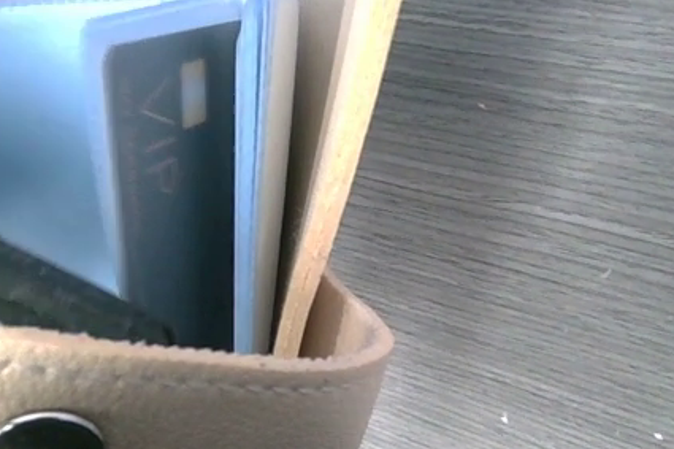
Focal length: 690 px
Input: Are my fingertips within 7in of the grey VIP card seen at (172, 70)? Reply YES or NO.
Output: YES
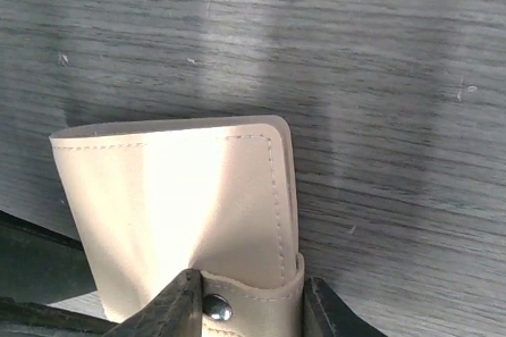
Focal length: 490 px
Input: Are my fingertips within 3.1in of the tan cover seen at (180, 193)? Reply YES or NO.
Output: YES
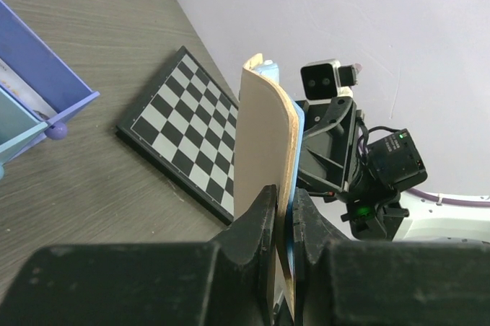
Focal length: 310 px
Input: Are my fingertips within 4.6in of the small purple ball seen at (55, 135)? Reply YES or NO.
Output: NO
